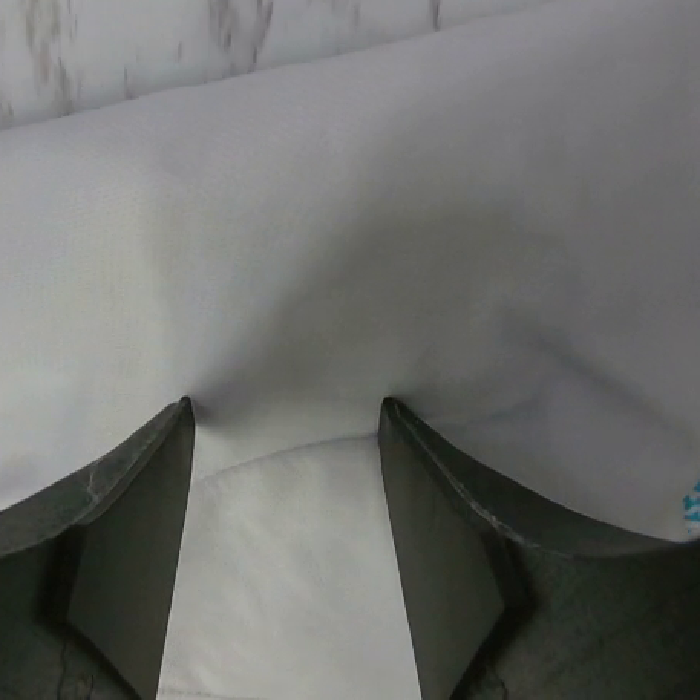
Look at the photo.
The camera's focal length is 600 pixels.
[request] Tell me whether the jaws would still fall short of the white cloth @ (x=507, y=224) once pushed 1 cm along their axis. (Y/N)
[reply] Y
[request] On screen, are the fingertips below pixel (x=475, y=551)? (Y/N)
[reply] N
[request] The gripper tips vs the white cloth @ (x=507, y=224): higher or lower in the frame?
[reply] lower
